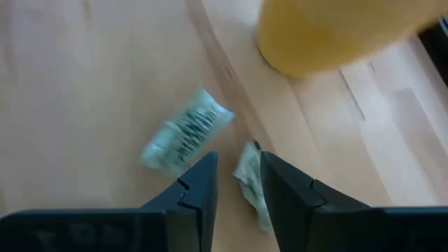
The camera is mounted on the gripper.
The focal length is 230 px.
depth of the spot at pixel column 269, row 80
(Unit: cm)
approx. 16.5 centimeters
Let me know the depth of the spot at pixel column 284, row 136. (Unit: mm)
approx. 155 millimeters
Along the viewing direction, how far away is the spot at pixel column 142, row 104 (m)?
approx. 0.132 meters
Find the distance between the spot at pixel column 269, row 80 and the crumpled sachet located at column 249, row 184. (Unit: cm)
approx. 7.7 centimeters
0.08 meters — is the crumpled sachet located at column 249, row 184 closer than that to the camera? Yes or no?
no
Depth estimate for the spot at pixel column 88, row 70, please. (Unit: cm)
approx. 12.8 centimeters
